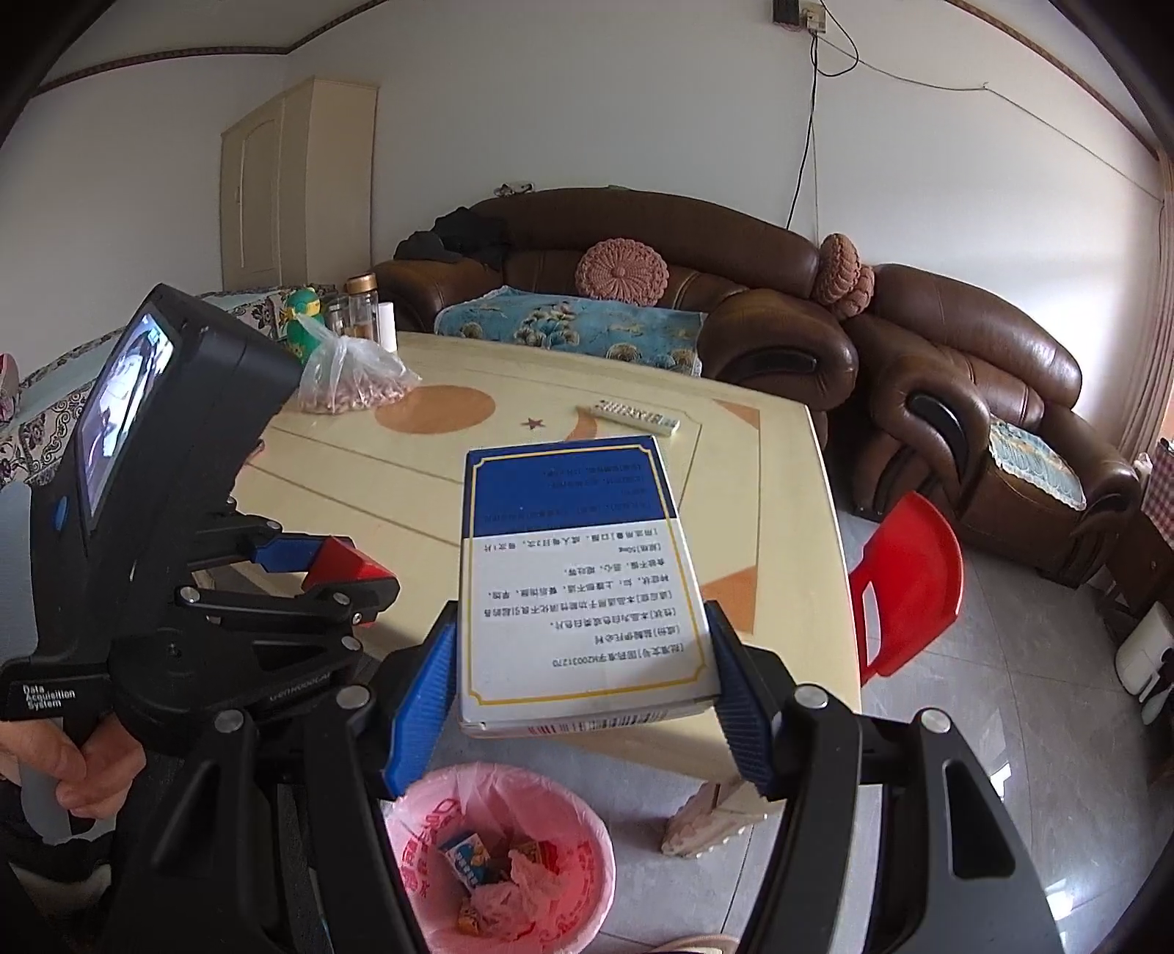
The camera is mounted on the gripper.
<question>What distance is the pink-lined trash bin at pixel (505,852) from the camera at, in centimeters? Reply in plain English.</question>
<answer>Relative to the camera, the pink-lined trash bin at pixel (505,852) sits at a depth of 51.8 centimeters.</answer>
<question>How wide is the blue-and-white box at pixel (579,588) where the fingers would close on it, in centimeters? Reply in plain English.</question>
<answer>The width of the blue-and-white box at pixel (579,588) is 6.0 centimeters.</answer>
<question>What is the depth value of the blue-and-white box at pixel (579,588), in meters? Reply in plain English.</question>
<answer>The blue-and-white box at pixel (579,588) sits 0.111 meters from the camera.</answer>
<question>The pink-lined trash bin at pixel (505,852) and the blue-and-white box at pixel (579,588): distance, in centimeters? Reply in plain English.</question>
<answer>The estimated distance from the blue-and-white box at pixel (579,588) to the pink-lined trash bin at pixel (505,852) is 66.7 centimeters.</answer>
